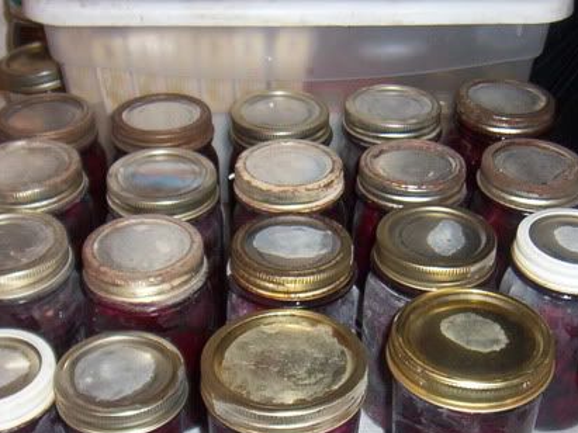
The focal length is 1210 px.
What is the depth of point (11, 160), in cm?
78.0
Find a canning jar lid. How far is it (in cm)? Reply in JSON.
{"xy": [470, 350], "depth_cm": 65.1}
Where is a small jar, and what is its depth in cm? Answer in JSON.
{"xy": [464, 405], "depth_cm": 63.1}
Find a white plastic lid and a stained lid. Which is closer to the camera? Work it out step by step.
White plastic lid: at (574, 252), depth ≈ 71.6 cm
Stained lid: at (283, 374), depth ≈ 65.0 cm
Compare the depths: 65.0 < 71.6
Answer: stained lid
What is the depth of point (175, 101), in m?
0.850
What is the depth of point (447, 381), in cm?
62.9
